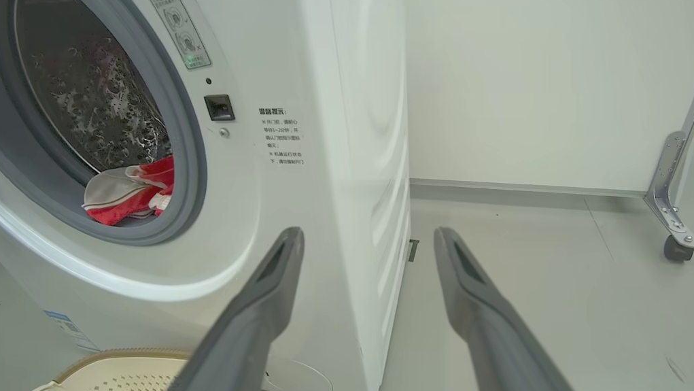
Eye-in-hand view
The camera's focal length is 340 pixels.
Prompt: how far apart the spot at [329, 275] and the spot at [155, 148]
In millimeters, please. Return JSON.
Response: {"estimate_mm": 464}

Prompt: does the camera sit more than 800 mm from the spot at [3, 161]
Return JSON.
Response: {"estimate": false}

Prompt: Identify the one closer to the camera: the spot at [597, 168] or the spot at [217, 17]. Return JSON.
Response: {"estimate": "spot at [217, 17]"}

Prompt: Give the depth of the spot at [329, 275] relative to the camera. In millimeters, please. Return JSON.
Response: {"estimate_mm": 312}

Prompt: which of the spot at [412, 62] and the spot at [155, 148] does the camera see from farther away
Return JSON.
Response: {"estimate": "spot at [412, 62]"}

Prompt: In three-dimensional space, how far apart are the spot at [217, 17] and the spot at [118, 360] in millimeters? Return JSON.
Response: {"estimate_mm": 466}

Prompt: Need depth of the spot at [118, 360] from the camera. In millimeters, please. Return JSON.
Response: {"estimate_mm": 438}

